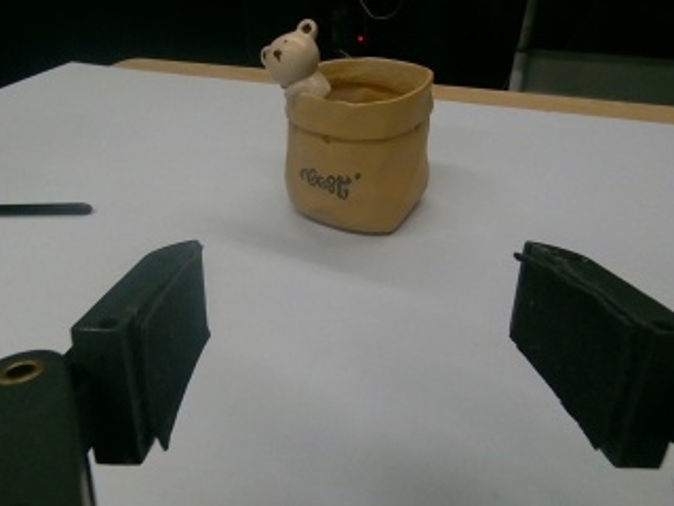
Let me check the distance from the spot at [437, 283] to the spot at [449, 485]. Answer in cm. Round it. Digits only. 10
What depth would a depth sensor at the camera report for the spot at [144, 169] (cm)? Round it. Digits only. 35
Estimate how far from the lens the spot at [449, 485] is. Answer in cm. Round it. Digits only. 15
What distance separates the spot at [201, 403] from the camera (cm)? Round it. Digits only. 18
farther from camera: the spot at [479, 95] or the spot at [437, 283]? spot at [479, 95]
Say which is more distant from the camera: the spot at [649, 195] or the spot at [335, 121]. spot at [649, 195]
